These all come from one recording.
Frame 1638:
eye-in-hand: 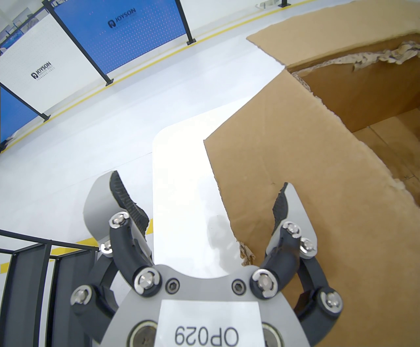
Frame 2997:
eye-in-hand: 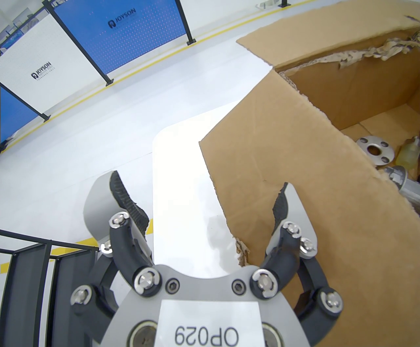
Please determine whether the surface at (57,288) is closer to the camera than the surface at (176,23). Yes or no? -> Yes
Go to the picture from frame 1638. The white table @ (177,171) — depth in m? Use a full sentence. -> From where the picture was taken, the white table @ (177,171) is about 0.33 m away.
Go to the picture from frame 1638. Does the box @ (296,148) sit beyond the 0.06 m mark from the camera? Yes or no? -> Yes
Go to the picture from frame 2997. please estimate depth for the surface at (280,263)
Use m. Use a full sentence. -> The camera is separated from the surface at (280,263) by 0.07 m.
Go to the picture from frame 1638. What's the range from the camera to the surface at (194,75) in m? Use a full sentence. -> The surface at (194,75) sits 1.74 m from the camera.
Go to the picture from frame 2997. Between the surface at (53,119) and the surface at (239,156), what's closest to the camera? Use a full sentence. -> Out of the surface at (53,119) and the surface at (239,156), closest to the camera is the surface at (239,156).
